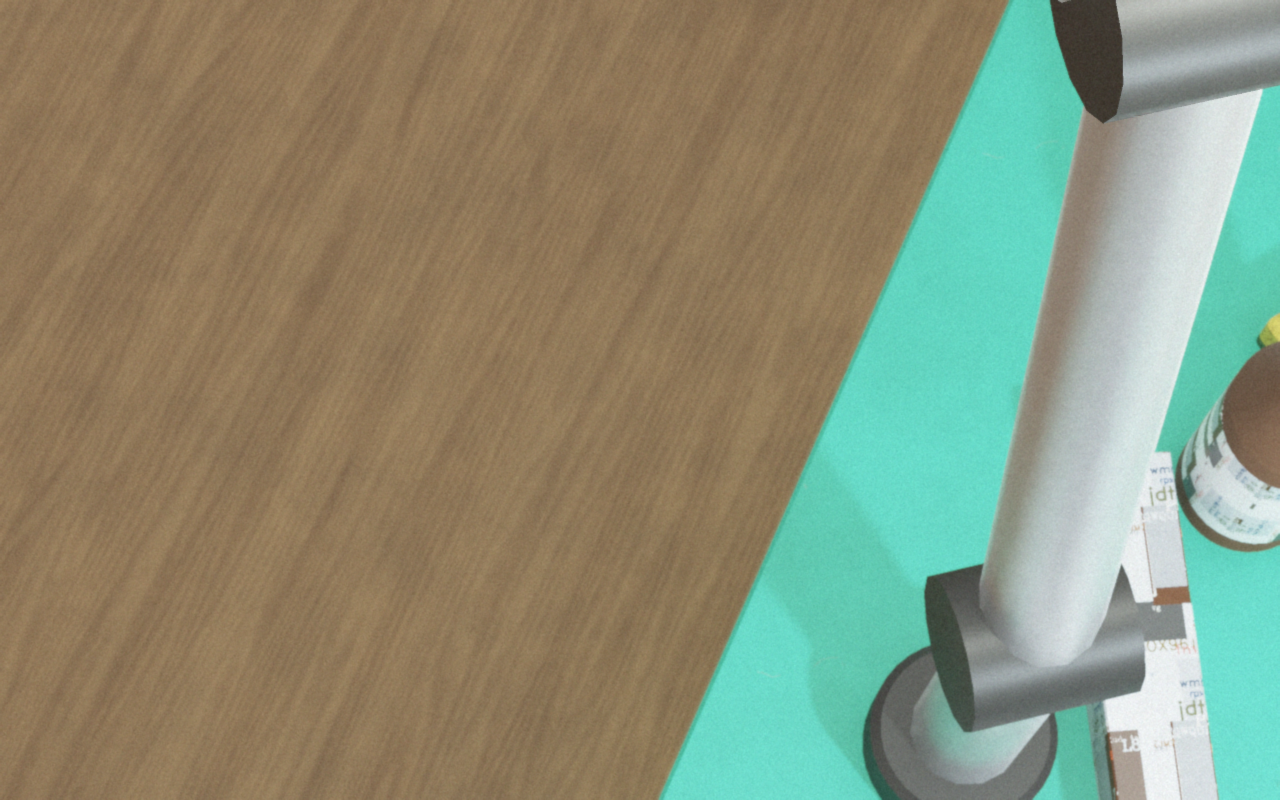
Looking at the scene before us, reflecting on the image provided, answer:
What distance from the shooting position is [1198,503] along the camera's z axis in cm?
141.1

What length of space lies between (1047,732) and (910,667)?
6.4cm

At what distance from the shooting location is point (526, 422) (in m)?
2.331

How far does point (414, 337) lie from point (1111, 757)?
1.068 meters

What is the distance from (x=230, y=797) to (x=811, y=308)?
0.550 m

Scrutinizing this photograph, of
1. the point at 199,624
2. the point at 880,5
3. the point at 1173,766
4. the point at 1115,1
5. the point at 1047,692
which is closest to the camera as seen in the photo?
the point at 1115,1

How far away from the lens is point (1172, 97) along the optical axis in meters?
0.850

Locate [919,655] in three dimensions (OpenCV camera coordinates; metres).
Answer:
(0.119, 0.108, 1.372)

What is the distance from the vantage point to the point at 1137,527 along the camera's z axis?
1393 millimetres

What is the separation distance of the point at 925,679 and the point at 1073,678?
7.45 inches

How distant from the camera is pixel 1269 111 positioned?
1.499 meters

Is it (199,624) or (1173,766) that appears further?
(199,624)

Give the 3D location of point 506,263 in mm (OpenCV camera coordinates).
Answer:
(-98, -100, 2369)

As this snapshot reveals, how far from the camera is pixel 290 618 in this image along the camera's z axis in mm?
2275

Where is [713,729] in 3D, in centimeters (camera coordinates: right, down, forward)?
(3.2, 14.2, 139.1)

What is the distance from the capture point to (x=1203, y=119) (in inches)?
34.53

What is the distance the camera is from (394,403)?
7.644 ft

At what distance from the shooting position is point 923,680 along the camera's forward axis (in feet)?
4.486

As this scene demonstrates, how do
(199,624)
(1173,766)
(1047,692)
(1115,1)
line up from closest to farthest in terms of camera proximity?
(1115,1), (1047,692), (1173,766), (199,624)

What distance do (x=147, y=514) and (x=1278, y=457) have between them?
114.6 centimetres

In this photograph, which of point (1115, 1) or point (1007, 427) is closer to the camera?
point (1115, 1)

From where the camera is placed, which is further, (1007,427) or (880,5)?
(880,5)

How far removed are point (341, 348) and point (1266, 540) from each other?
3.457 ft
